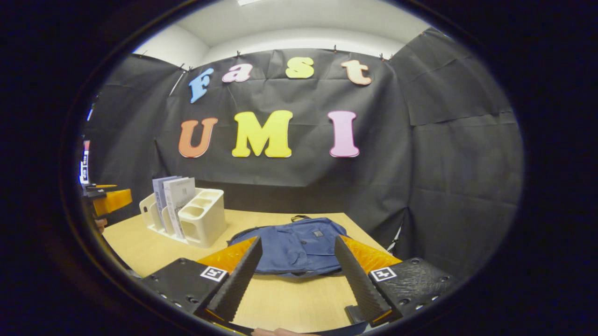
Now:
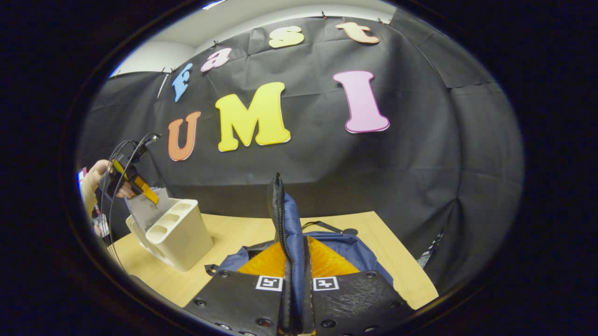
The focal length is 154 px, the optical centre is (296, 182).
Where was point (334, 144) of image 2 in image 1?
[321, 163]
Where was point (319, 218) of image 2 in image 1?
[304, 214]
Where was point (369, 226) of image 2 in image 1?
[342, 223]
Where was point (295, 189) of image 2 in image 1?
[289, 192]
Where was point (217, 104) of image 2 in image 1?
[235, 117]
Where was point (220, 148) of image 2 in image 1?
[234, 154]
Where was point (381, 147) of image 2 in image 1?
[352, 167]
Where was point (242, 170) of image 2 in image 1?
[250, 173]
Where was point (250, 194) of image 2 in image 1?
[253, 192]
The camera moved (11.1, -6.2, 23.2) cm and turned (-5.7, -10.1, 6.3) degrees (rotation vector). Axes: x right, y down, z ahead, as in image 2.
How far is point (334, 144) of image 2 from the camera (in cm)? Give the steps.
Match in image 1: (321, 163)
Lens distortion: too large to triangulate
Depth by eye ≈ 52.1 cm
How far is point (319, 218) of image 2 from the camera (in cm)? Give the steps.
Match in image 1: (304, 214)
Lens distortion: too large to triangulate
Depth by eye ≈ 64.0 cm
